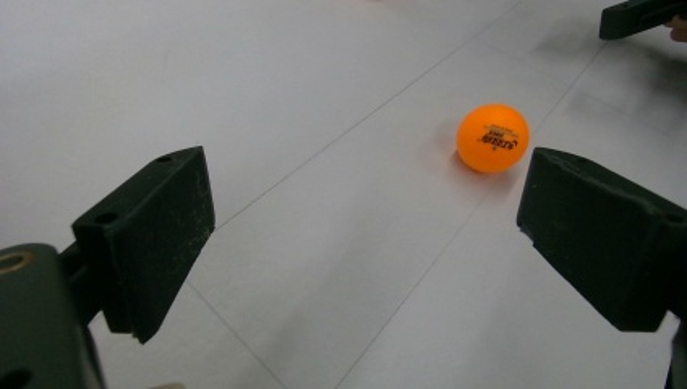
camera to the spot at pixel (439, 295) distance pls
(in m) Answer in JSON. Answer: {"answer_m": 0.170}
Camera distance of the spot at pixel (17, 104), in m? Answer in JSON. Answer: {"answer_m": 0.212}
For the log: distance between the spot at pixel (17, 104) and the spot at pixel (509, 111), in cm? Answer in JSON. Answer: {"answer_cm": 29.3}
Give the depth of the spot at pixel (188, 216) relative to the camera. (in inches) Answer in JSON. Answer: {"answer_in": 3.3}
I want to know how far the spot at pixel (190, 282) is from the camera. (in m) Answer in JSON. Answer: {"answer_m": 0.160}
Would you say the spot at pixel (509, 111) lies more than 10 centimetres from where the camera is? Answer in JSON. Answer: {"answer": true}
